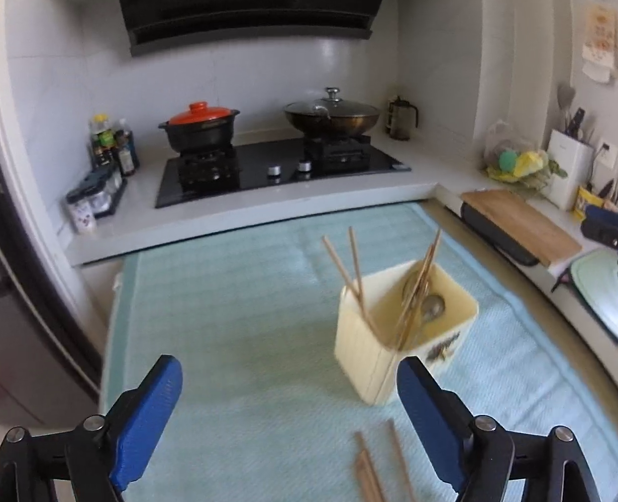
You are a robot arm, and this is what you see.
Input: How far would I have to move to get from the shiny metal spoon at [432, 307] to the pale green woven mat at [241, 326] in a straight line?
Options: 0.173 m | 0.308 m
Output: 0.308 m
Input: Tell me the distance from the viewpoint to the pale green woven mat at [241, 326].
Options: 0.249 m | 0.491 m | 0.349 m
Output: 0.491 m
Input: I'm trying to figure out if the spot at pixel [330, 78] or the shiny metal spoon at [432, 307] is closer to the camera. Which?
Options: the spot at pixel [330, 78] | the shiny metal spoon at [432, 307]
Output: the shiny metal spoon at [432, 307]
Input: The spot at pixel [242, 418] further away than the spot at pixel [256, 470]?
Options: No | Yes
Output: Yes
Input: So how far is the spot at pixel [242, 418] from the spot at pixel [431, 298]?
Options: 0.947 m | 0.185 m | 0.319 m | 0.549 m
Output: 0.319 m
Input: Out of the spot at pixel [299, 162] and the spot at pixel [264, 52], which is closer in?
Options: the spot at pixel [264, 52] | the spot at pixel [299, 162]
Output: the spot at pixel [299, 162]
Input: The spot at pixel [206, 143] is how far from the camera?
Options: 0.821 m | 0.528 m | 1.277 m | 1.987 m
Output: 0.821 m
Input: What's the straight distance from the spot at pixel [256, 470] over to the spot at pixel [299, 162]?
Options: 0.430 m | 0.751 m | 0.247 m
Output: 0.751 m
